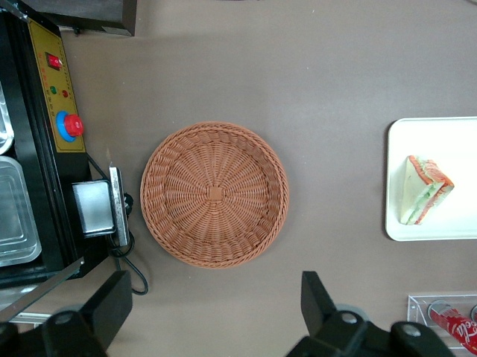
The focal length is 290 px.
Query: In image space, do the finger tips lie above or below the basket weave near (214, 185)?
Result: In the 2D image, the finger tips are below the basket weave near (214, 185).
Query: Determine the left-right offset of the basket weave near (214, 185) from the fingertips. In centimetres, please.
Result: 4 centimetres left to line up with the basket weave near (214, 185).
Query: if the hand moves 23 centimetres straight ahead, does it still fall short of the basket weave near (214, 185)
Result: Yep.
